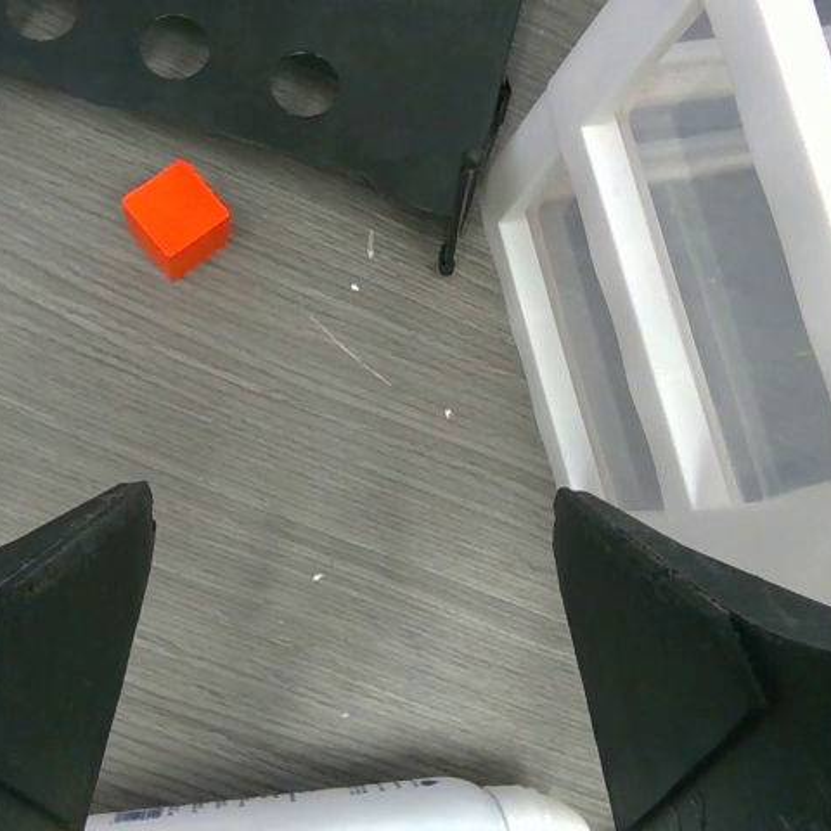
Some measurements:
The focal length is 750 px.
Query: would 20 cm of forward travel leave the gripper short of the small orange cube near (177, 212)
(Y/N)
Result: N
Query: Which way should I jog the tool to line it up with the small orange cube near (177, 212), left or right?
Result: Left
